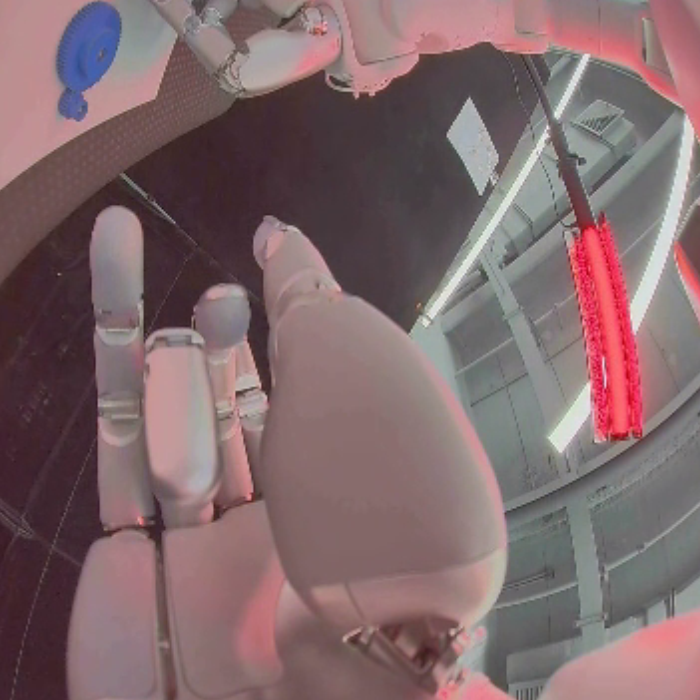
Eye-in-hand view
the spot at (x=421, y=72) depth (m): 0.811
range to the spot at (x=509, y=256) (m): 3.056
range to the spot at (x=88, y=379) (m): 0.469
range to the spot at (x=300, y=194) (m): 0.868
